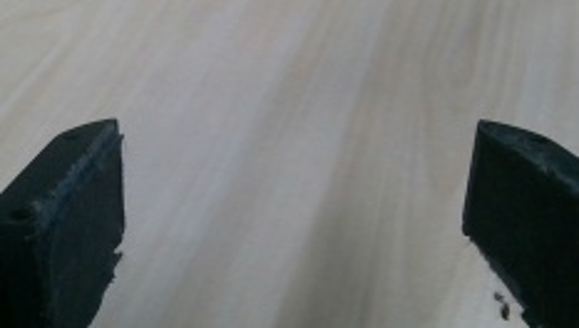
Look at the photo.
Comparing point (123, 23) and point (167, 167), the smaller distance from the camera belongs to point (167, 167).
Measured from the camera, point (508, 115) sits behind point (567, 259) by 12 cm.
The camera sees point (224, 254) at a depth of 17 cm.
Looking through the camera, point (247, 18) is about 22 cm away.
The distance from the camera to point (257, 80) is 21 cm.
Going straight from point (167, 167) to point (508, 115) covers 12 cm.
